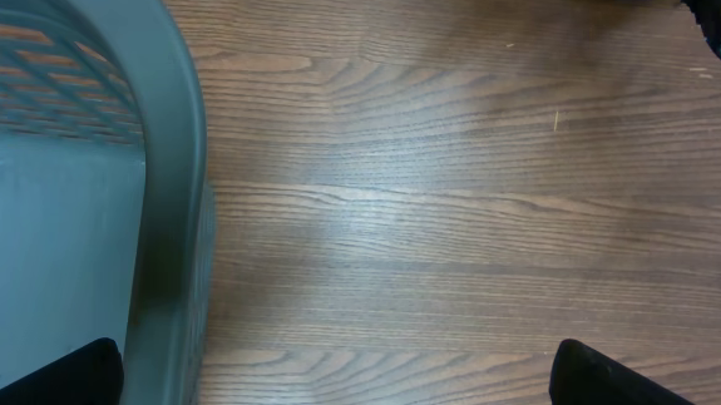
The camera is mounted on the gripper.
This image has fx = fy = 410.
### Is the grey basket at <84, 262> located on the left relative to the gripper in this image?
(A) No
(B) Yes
B

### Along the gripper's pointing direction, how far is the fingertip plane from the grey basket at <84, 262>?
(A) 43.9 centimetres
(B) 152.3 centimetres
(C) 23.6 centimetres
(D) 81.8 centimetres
C

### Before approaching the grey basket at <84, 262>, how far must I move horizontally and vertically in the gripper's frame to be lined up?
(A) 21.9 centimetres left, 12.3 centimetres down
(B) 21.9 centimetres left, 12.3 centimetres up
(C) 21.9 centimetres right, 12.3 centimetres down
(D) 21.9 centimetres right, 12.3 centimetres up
A

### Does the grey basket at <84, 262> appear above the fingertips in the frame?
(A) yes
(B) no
A

